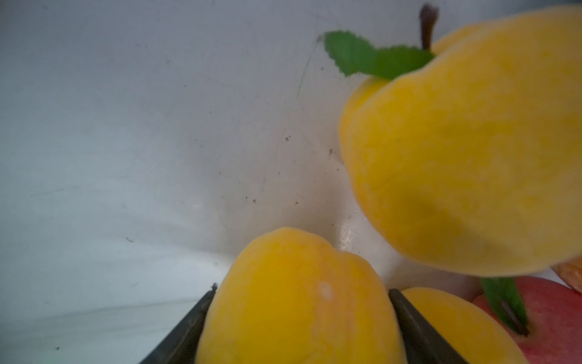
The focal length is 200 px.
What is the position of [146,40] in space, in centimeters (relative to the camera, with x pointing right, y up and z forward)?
(-6.2, 5.4, 8.3)

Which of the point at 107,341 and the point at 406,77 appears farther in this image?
the point at 107,341

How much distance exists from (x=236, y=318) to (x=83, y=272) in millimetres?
106

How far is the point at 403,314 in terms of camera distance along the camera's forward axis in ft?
0.23

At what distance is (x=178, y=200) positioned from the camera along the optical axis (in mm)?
104

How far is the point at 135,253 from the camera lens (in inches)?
4.28

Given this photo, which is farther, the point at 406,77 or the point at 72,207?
the point at 72,207

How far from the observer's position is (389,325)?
0.07 m

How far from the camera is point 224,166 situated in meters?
0.10

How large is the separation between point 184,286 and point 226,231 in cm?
4.3

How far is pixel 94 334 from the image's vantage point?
0.12m

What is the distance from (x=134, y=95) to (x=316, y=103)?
8.0 cm

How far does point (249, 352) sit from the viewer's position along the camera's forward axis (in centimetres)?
5.5

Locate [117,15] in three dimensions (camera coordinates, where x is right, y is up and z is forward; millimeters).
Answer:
(-71, 61, 80)

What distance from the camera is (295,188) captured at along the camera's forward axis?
11.0 cm

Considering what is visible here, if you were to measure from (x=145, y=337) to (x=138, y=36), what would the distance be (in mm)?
156

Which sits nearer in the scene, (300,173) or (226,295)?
(226,295)
